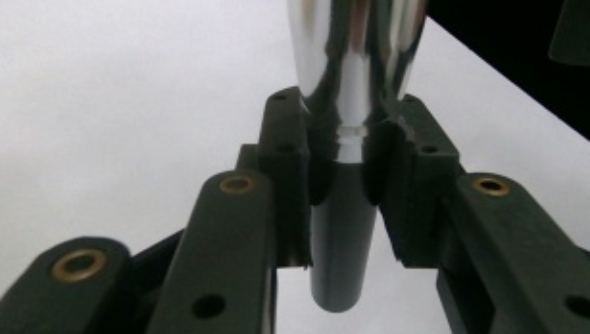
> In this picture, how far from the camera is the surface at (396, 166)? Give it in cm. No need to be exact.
9 cm
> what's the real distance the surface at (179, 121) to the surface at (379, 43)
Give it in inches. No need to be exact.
7 in
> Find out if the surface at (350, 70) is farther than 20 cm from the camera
No
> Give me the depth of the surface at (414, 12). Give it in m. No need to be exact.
0.07 m
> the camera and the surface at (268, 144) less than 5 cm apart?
No
